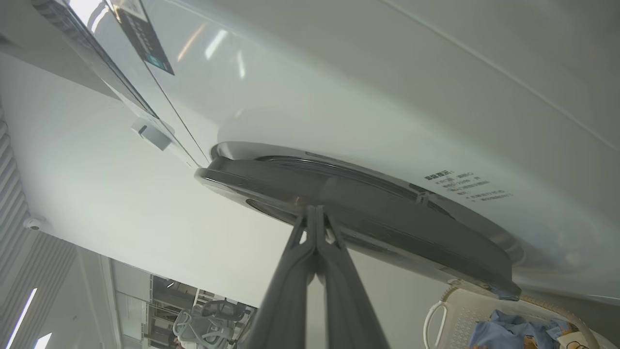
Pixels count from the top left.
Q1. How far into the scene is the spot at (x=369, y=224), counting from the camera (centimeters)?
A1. The camera is 15.6 cm from the spot at (x=369, y=224).

